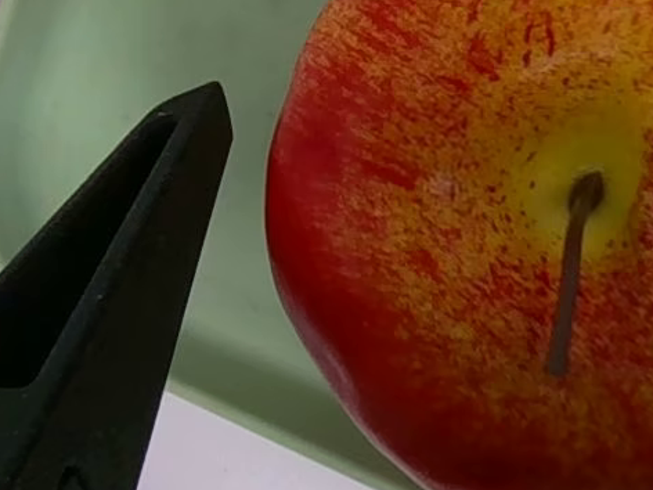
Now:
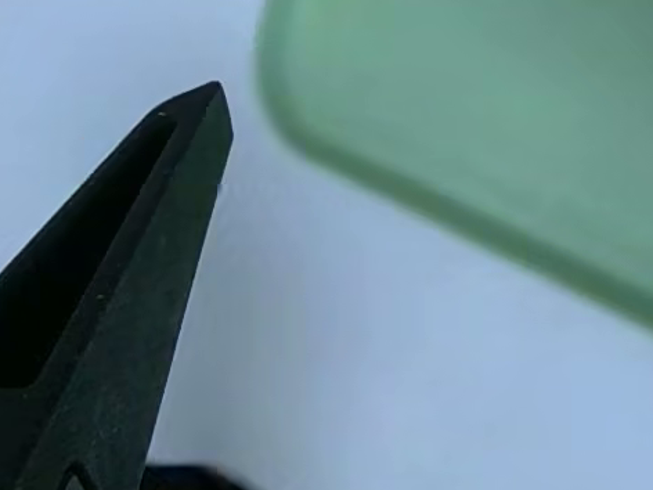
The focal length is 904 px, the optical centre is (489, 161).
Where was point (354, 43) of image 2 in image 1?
hidden
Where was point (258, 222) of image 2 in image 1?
out of view
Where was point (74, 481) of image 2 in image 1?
on the gripper
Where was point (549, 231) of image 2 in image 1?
hidden
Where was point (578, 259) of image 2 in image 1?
out of view
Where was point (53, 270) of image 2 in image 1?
on the gripper
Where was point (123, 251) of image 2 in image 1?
on the gripper
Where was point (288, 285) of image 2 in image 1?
out of view
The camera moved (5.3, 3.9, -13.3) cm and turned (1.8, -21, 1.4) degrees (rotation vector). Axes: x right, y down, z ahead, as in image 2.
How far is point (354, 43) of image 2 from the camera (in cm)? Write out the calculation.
Same point in image 1: hidden, so can't triangulate
Estimated depth ≈ 31.1 cm
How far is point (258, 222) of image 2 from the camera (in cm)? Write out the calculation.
Same point in image 1: out of view, so can't triangulate
Estimated depth ≈ 33.8 cm
